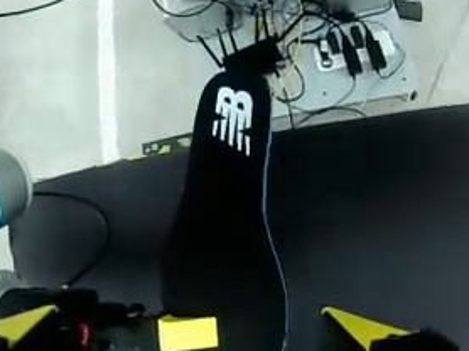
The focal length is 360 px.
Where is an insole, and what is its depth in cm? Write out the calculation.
Pixel: (220, 264)
Endpoints: (168, 244), (269, 236)
Span in pixels = √((269 - 168)² + (244 - 236)²) = 101 px
Actual span ≈ 7.3 cm
Distance from the camera = focal length × actual span / span in pixels = 360 × 7.3 / 101 = 26.0 cm
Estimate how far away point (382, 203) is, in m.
0.419
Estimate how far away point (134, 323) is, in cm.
23.6
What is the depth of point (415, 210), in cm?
39.7
